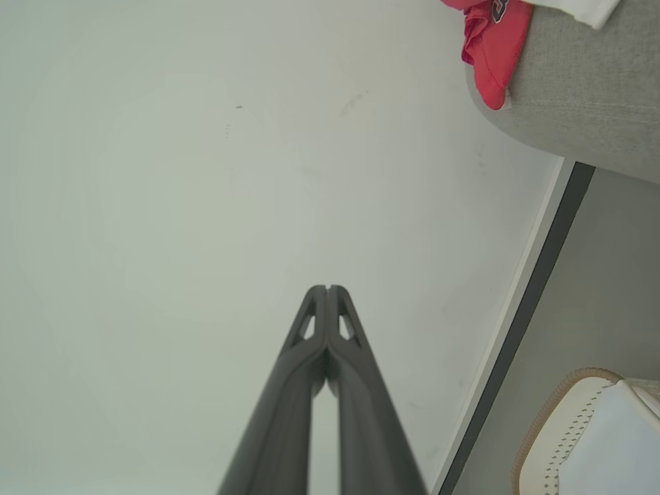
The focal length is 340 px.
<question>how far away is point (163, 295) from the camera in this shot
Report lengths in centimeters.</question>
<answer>61.1 centimeters</answer>
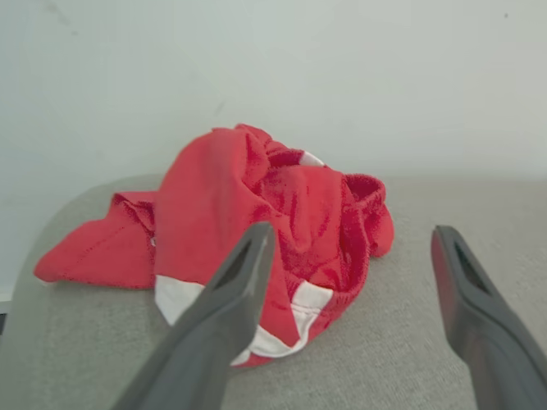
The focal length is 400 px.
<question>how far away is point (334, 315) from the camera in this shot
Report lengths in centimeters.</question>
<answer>21.3 centimeters</answer>
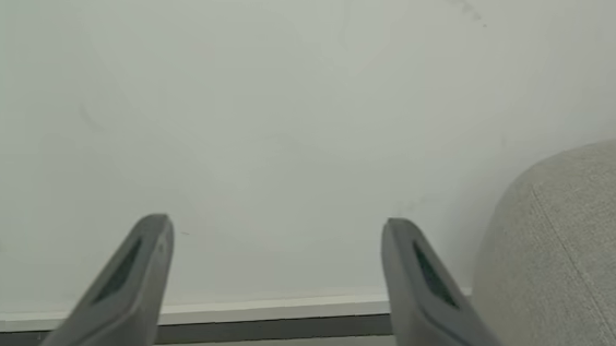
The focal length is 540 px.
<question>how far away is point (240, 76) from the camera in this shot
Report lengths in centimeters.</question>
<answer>58.3 centimeters</answer>
